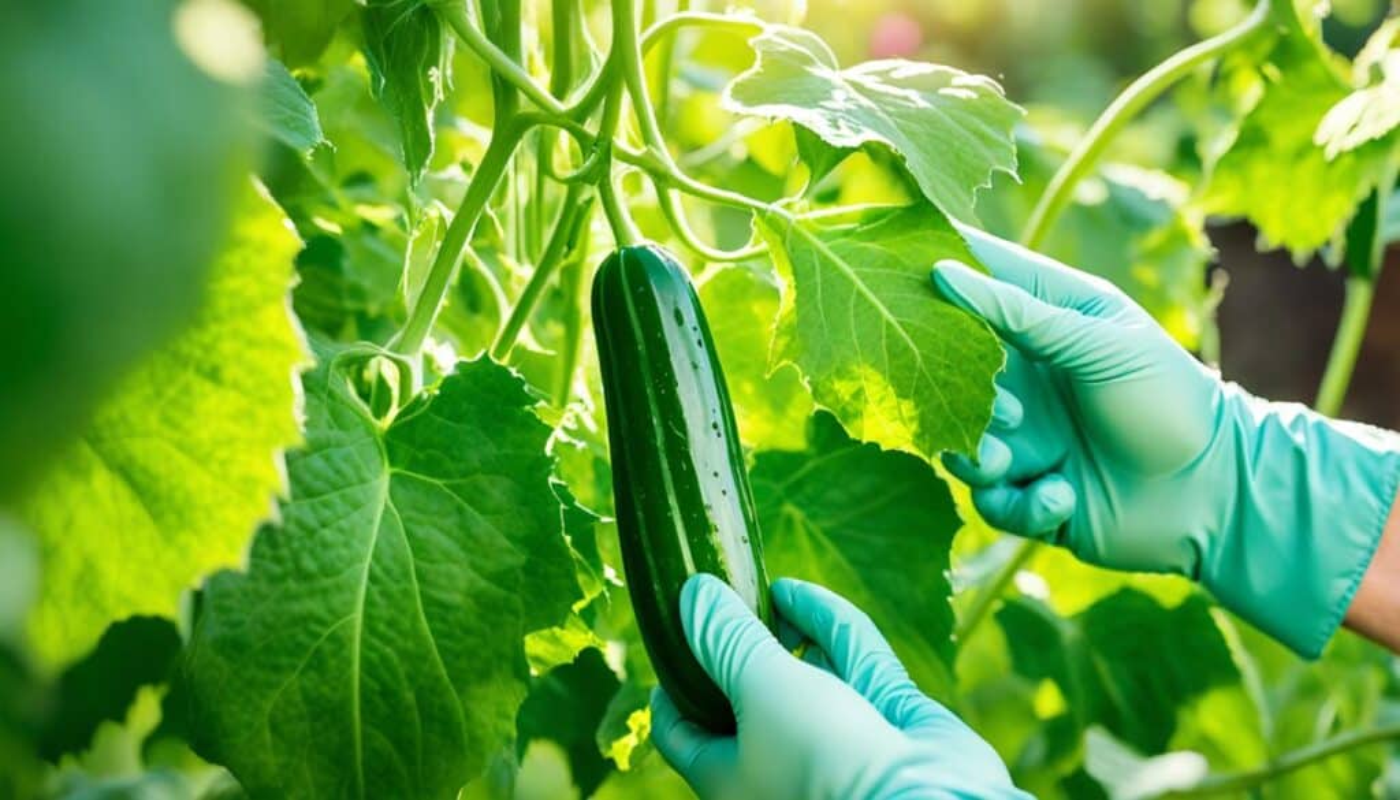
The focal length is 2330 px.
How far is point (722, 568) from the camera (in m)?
0.94
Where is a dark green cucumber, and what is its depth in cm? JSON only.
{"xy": [673, 464], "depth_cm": 91.4}
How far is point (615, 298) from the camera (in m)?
0.93
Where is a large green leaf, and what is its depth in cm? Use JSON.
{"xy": [175, 451], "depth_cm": 69.9}
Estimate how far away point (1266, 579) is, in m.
1.23
